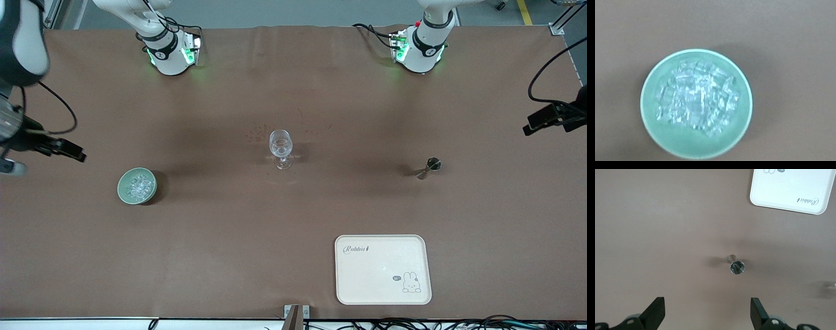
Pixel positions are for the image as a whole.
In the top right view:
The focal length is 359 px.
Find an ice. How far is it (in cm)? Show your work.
Position in the image: (696, 101)
Endpoints: (660, 83), (736, 108)
Apparent span = √((736 - 660)² + (108 - 83)²) = 80 px
Real span ≈ 10.1 cm
Distance from the camera = focal length · real span / apparent span = 359 · 10.1 / 80 = 45.3 cm
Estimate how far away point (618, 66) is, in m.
0.475
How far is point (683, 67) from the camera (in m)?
0.446
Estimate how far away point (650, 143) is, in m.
0.490
